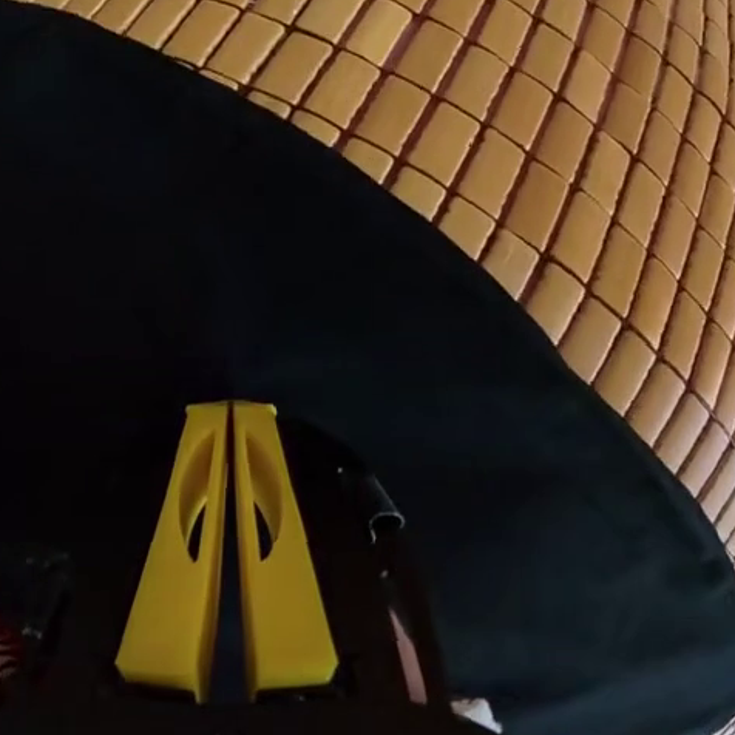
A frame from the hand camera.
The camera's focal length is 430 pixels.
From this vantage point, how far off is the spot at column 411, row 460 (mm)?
159 millimetres
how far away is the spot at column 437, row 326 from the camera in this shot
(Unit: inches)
6.4 inches
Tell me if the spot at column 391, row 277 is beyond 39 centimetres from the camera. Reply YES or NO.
NO
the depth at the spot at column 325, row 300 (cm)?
16.0 centimetres
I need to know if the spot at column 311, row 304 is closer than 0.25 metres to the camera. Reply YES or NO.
YES
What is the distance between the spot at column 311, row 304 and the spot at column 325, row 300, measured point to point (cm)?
0.5 centimetres
